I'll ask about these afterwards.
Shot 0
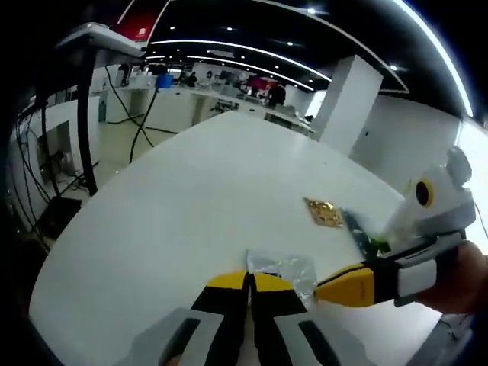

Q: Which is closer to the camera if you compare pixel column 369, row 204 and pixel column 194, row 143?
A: pixel column 194, row 143
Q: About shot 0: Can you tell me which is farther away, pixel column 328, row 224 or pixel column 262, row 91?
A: pixel column 262, row 91
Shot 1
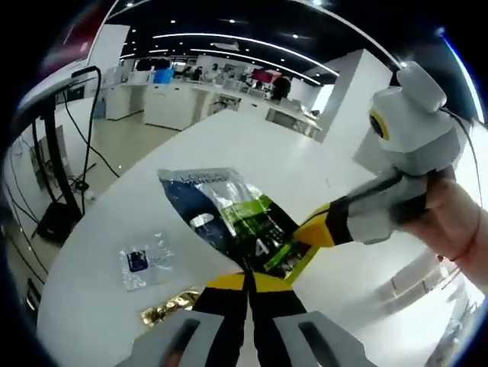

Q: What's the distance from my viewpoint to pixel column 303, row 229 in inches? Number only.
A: 5.7
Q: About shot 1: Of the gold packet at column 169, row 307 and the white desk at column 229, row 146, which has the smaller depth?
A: gold packet
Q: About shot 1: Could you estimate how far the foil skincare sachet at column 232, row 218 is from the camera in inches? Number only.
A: 5.9
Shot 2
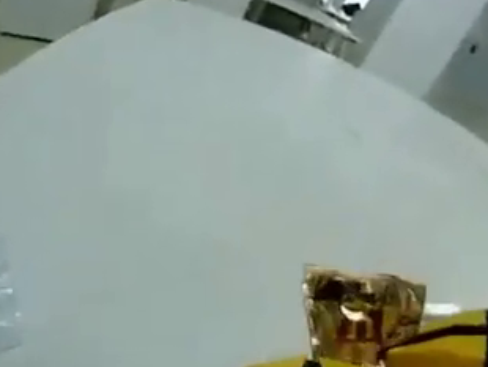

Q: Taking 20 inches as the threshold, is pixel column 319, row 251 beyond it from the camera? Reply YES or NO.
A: NO
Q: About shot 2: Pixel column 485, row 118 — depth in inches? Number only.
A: 91.8
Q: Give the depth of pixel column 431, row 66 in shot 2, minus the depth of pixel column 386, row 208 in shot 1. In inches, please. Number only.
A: 88.4
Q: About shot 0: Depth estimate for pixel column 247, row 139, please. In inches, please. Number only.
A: 17.4
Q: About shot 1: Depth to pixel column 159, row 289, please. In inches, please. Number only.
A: 4.7
